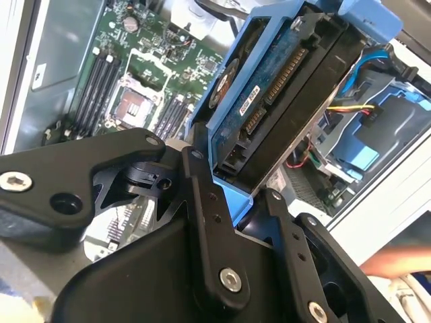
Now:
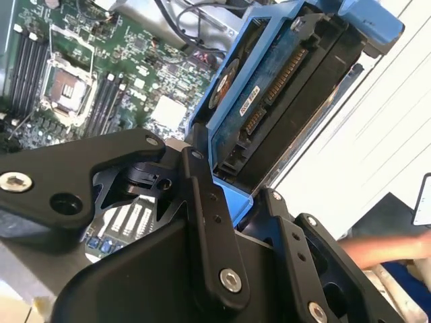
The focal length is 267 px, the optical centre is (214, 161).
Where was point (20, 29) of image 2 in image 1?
[98, 52]
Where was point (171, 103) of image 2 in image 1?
hidden
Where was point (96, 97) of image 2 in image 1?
[160, 115]
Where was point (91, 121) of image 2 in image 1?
hidden
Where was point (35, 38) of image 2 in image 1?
[111, 59]
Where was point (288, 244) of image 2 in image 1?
on the gripper
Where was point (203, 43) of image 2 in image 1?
hidden
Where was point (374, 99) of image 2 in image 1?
hidden
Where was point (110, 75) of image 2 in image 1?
[178, 95]
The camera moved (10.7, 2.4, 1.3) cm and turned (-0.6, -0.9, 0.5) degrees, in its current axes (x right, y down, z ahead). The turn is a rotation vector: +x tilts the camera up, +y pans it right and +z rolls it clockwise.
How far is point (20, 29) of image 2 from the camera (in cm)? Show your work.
In image 1: (98, 52)
Lens distortion: small
Corrected for the turn = (98, 52) rotated by (0.6, 0.9, -0.5) degrees = (102, 50)
Shift in x = 102 - 20 = 82 px
Pixels from centre = 102 - 214 = -112 px
Depth = (focal length × move right - pixels from centre × move ahead) / shift = (267 × 10.7 - (-112) × 1.3) / 82 = (2856.9 - (-145.6)) / 82 = 3002.5 / 82 = 36.6 cm
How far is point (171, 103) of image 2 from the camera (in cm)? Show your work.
In image 1: hidden, so can't triangulate
Estimated depth ≈ 42.3 cm
